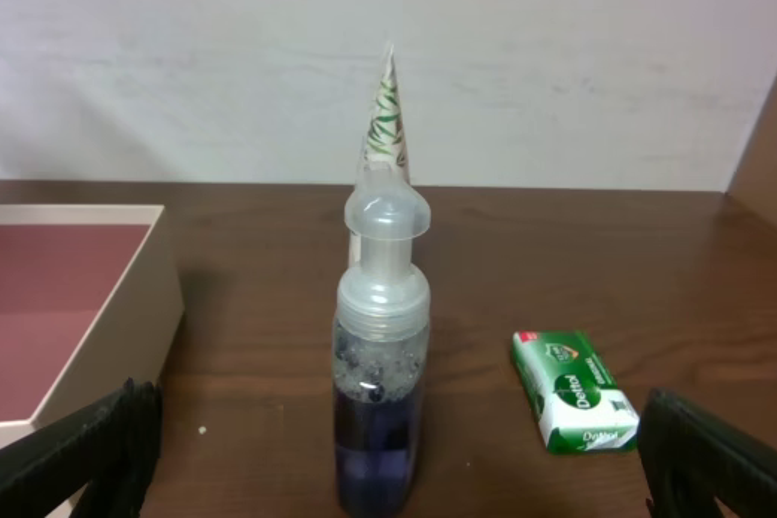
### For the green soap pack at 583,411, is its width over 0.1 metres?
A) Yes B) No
B

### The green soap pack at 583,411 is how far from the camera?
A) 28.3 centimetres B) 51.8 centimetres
A

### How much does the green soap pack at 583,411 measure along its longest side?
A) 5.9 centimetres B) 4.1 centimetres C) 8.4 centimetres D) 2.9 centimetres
C

